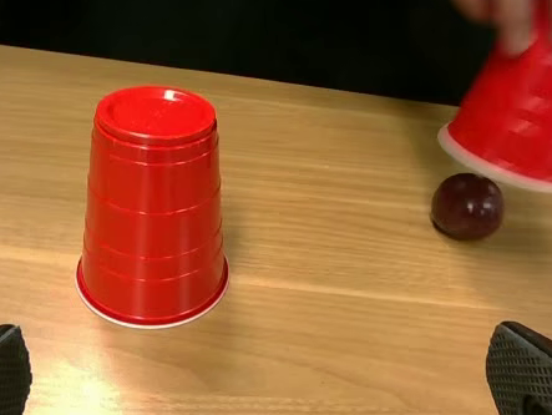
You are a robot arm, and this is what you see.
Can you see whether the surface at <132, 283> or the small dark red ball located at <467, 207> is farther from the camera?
small dark red ball located at <467, 207>

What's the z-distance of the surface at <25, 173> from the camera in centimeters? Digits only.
36.6

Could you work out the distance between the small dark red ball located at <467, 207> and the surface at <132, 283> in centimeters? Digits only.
24.5

